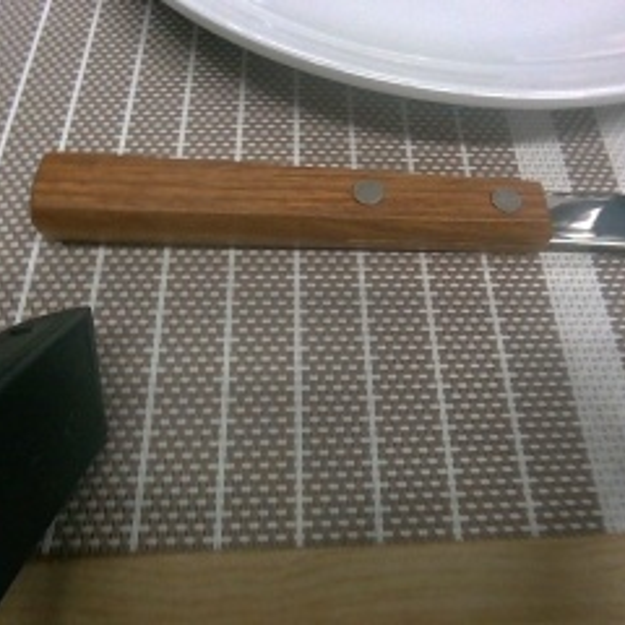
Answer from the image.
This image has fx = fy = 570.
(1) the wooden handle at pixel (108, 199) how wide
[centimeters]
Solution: Roughly 1.5 cm.
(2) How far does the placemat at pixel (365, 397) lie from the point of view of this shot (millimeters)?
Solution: I'd say 101 mm.
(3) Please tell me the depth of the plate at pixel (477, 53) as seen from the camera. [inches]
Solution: Roughly 5.6 in from the viewpoint.
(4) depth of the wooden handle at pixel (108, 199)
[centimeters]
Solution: Approximately 10.4 cm.
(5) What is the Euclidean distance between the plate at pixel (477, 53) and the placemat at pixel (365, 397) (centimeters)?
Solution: About 9.6 cm apart.
